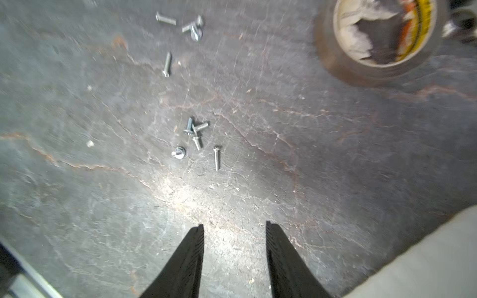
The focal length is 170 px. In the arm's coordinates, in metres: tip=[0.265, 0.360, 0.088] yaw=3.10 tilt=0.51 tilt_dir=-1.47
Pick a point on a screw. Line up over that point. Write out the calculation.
Screw: at (166, 73)
Where the gripper would land: (241, 200)
Error right in the image ~ -0.080 m
Error up in the image ~ 0.123 m
Image right, in the arm's axes = (cos(yaw), sin(yaw)) = (cos(3.10), sin(3.10)) = (-0.999, 0.042)
Image up, in the arm's axes = (-sin(yaw), cos(yaw)) = (-0.042, -0.999)
Move = error right * image right + error up * image up = -0.080 * (-0.999, 0.042) + 0.123 * (-0.042, -0.999) = (0.075, -0.126) m
New position = tip + move = (0.265, 0.360) + (0.075, -0.126) = (0.340, 0.234) m
Length of the move = sqrt(0.075**2 + (-0.126)**2) = 0.147 m
Lined up before moving (within 0.02 m)? 0.147 >= 0.02, so no
